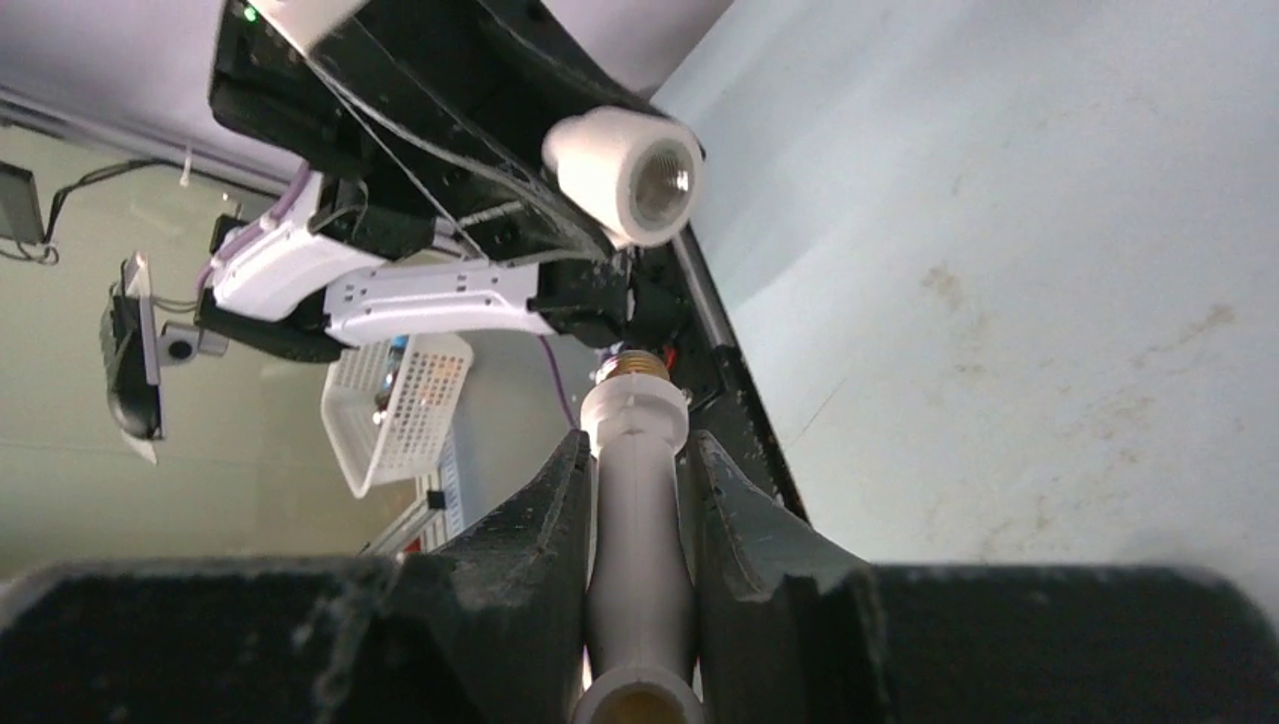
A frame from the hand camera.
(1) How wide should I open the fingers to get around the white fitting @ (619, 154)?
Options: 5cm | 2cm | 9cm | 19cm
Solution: 5cm
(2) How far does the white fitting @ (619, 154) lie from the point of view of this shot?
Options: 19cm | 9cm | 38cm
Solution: 19cm
